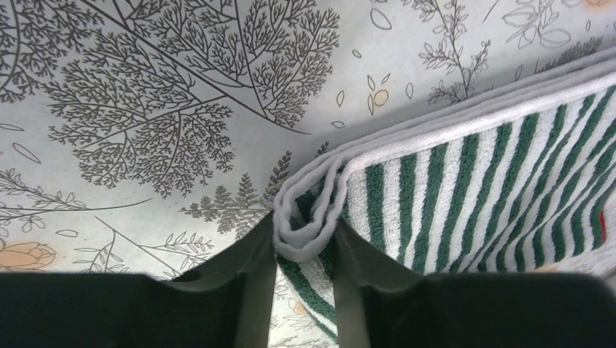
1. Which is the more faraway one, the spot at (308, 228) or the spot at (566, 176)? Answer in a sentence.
The spot at (566, 176) is deeper.
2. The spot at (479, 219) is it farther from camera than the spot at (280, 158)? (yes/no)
yes
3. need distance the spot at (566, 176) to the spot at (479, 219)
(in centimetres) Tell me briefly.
Best guess: 6.3 centimetres.
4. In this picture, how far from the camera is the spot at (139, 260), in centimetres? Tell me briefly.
About 14.7 centimetres.
